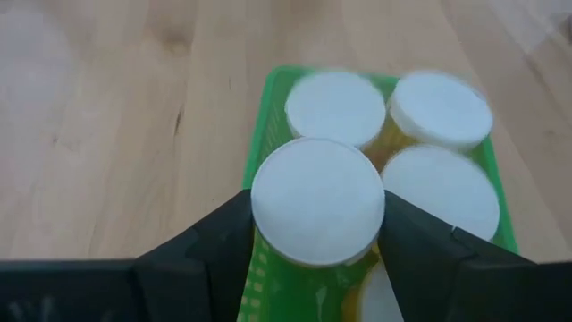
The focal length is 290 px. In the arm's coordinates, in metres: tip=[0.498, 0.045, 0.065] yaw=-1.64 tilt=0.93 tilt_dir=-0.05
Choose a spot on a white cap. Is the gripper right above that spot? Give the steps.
White cap: pixel (268, 210)
Going straight down, the gripper lands at: (313, 209)
Offset right in the picture ≈ -0.016 m
Offset up in the picture ≈ -0.005 m
Picture right, in the arm's axes = (cos(yaw), sin(yaw)) = (cos(-1.64), sin(-1.64)) = (-0.069, -0.998)
Picture up, in the arm's axes = (-sin(yaw), cos(yaw)) = (0.998, -0.069)
Move = offset right · picture right + offset up · picture up = -0.016 · (-0.069, -0.998) + (-0.005) · (0.998, -0.069) = (-0.004, 0.016) m
Goal = tip + move = (0.498, 0.045) + (-0.004, 0.016) = (0.494, 0.061) m
Distance to move = √((-0.004)² + 0.016²) = 0.016 m
Lined up (within 0.02 m)? 0.016 < 0.02, so yes
